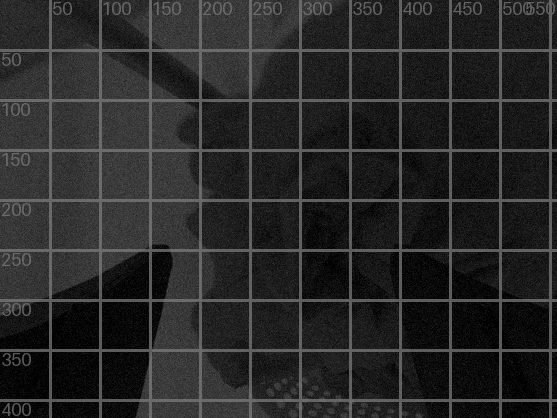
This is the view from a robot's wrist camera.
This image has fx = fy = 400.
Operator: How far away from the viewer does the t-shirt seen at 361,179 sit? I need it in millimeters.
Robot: 192
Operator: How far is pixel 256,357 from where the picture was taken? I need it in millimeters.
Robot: 305
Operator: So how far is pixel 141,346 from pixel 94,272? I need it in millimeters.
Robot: 409
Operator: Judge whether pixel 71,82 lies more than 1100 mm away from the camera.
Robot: no
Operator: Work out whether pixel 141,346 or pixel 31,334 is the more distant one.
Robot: pixel 141,346
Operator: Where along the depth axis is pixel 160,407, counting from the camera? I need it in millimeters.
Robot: 426
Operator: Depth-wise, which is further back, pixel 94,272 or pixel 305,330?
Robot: pixel 94,272
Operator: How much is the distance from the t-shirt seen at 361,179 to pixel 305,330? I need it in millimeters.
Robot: 152
